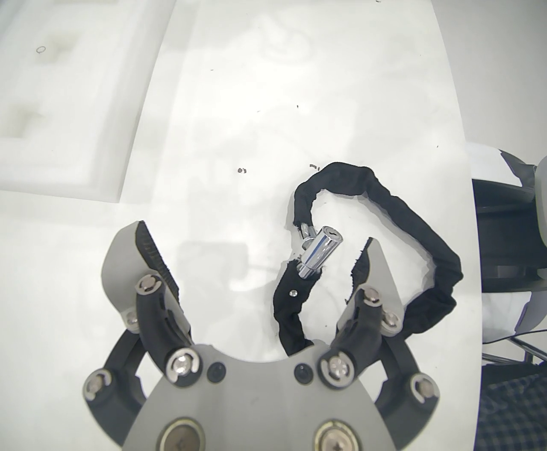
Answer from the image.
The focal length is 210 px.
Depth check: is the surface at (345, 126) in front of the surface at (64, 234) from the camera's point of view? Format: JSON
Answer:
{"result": false}
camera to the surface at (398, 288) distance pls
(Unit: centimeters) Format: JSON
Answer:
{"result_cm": 21.4}
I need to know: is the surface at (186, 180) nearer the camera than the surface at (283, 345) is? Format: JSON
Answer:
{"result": false}
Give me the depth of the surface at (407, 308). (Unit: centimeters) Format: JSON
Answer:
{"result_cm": 20.6}
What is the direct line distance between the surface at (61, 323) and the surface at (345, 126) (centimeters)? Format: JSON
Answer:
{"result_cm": 36.7}
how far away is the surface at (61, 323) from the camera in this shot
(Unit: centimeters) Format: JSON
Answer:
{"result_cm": 18.2}
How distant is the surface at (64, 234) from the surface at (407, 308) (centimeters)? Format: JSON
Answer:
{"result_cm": 36.0}
